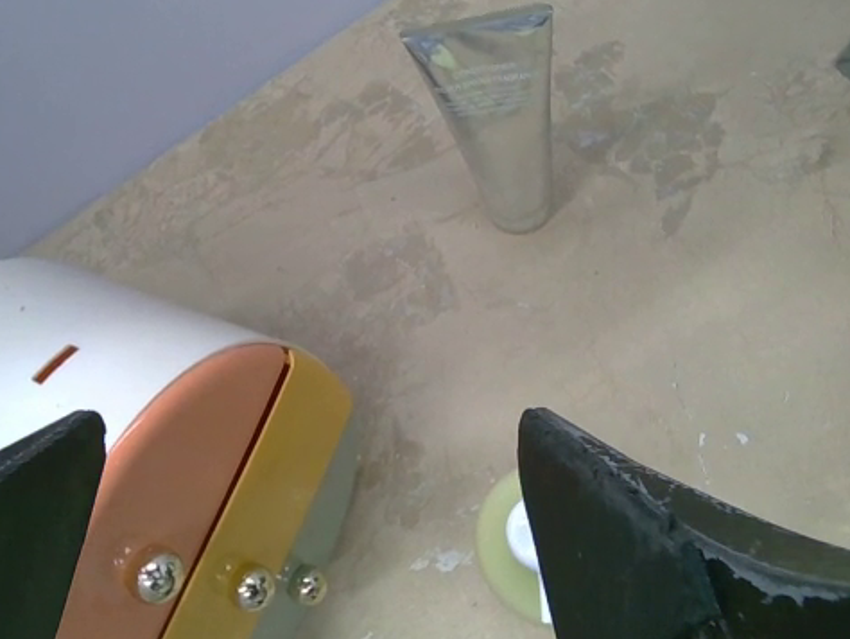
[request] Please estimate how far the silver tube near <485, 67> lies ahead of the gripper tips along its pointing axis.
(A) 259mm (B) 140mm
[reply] (A) 259mm
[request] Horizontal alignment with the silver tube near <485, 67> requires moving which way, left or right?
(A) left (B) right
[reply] (B) right
